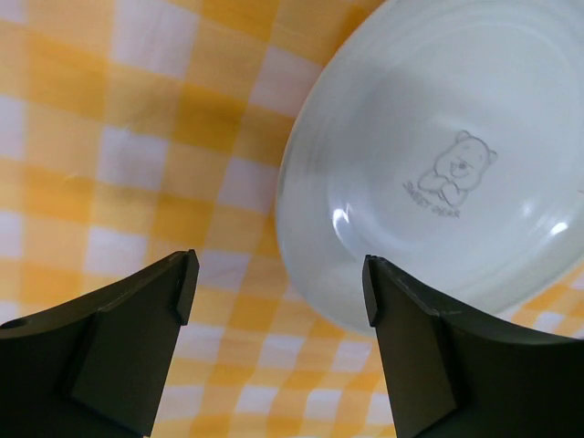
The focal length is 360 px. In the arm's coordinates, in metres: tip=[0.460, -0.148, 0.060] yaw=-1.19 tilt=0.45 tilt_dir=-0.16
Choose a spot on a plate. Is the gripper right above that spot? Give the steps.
Plate: at (434, 154)
Going straight down, the gripper lands at: (263, 222)
Offset right in the picture ≈ 0.086 m
Offset up in the picture ≈ 0.031 m
Picture right, in the arm's axes = (cos(yaw), sin(yaw)) = (cos(-1.19), sin(-1.19)) = (0.372, -0.928)
Picture up, in the arm's axes = (-sin(yaw), cos(yaw)) = (0.928, 0.372)
Move = offset right × picture right + offset up × picture up = 0.086 × (0.372, -0.928) + 0.031 × (0.928, 0.372) = (0.061, -0.068) m
Target = tip + move = (0.460, -0.148) + (0.061, -0.068) = (0.521, -0.216) m
Distance to move = √(0.061² + (-0.068)²) = 0.091 m
Lined up (within 0.02 m)? 0.091 ≥ 0.02, so no
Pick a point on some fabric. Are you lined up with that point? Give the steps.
Fabric: at (149, 111)
Going straight down, the gripper lands at: (263, 222)
Offset right in the picture ≈ -0.044 m
Offset up in the picture ≈ 0.057 m
Picture right, in the arm's axes = (cos(yaw), sin(yaw)) = (cos(-1.19), sin(-1.19)) = (0.372, -0.928)
Picture up, in the arm's axes = (-sin(yaw), cos(yaw)) = (0.928, 0.372)
Move = offset right × picture right + offset up × picture up = -0.044 × (0.372, -0.928) + 0.057 × (0.928, 0.372) = (0.037, 0.062) m
Target = tip + move = (0.460, -0.148) + (0.037, 0.062) = (0.497, -0.086) m
Distance to move = √(0.037² + 0.062²) = 0.072 m
Lined up (within 0.02 m)? 0.072 ≥ 0.02, so no
